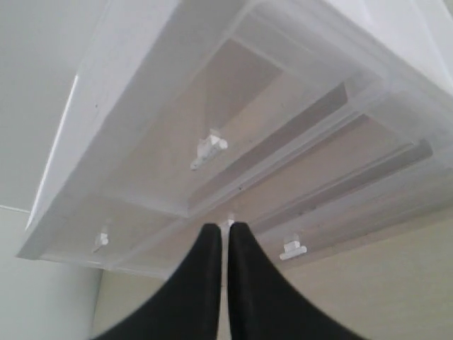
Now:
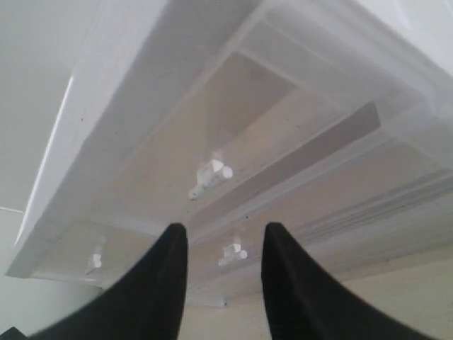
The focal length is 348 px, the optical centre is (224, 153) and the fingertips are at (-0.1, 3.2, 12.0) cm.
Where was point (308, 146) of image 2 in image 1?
[291, 123]
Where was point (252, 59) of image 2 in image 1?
[243, 46]
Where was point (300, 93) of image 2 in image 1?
[285, 77]
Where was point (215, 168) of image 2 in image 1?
[213, 141]
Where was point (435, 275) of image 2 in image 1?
[407, 244]
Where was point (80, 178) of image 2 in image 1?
[98, 151]
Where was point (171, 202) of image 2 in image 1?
[174, 176]
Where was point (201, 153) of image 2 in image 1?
[201, 130]
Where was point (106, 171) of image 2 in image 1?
[121, 144]
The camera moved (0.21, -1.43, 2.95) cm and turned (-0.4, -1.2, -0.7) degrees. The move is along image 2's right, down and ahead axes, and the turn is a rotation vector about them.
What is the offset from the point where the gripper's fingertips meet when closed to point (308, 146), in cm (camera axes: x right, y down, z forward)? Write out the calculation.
In image 1: (291, 123)
Lens distortion: small
With the camera's turn undone = (291, 123) rotated by (0.4, 1.2, 0.7) degrees = (299, 121)
Disparity in y = 121 - 146 = -25 px
Pixels from centre = 121 - 153 = -32 px
Depth = (focal length × move down - pixels from centre × move ahead) / disparity = (348 × (-1.43) - (-32) × 2.95) / (-25) = (-497.64 - (-94.4)) / (-25) = -403.24 / (-25) = 16.1 cm
Right of the camera = (x - centre x) × depth / focal length = (308 - 224) × 16.1 / 348 = 3.9 cm
Down from the camera = (y - centre y) × depth / focal length = (146 - 153) × 16.1 / 348 = -0.3 cm
From the fingertips = (right, down, depth) - fingertips = (3.9, -0.3, 16.1) - (-0.1, 3.2, 12.0) = (4.0, -3.5, 4.1) cm
If I closed now, would that point be between the fingertips? no
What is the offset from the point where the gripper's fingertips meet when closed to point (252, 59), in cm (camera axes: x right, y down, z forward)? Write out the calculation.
In image 1: (243, 46)
Lens distortion: small
With the camera's turn undone = (243, 46) rotated by (0.4, 1.2, 0.7) degrees = (252, 43)
Disparity in y = 43 - 59 = -16 px
Pixels from centre = 43 - 153 = -110 px
Depth = (focal length × move down - pixels from centre × move ahead) / disparity = (348 × (-1.43) - (-110) × 2.95) / (-16) = (-497.64 - (-324.5)) / (-16) = -173.14 / (-16) = 10.8 cm
Right of the camera = (x - centre x) × depth / focal length = (252 - 224) × 10.8 / 348 = 0.9 cm
Down from the camera = (y - centre y) × depth / focal length = (59 - 153) × 10.8 / 348 = -2.9 cm
From the fingertips = (right, down, depth) - fingertips = (0.9, -2.9, 10.8) - (-0.1, 3.2, 12.0) = (1.0, -6.1, -1.2) cm
If I closed now, would that point be between the fingertips? no
